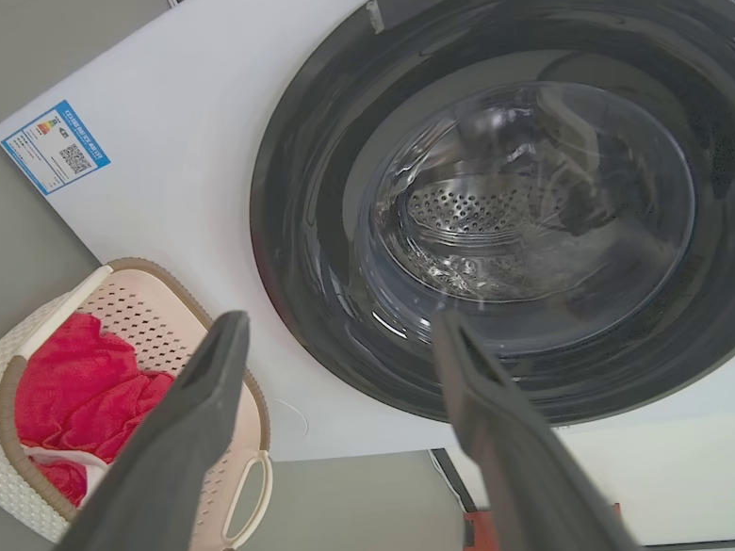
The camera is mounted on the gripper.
which is deeper the point at <149, 316> or the point at <458, 26>
A) the point at <458, 26>
B) the point at <149, 316>
B) the point at <149, 316>
Work out which of the point at <68, 174> and the point at <347, 364> is closer to the camera.
A) the point at <347, 364>
B) the point at <68, 174>
B) the point at <68, 174>
Estimate, in the real 3D scene, the distance from the point at <458, 26> to the point at <367, 133>.
A) 0.072 m
B) 0.025 m
C) 0.042 m
D) 0.121 m
D) 0.121 m
What's the depth of the point at <425, 283> in this frame?
A) 0.313 m
B) 0.570 m
C) 0.095 m
D) 0.172 m
B) 0.570 m
the camera and the point at <367, 133> less than 0.7 m apart?
A) No
B) Yes
B) Yes
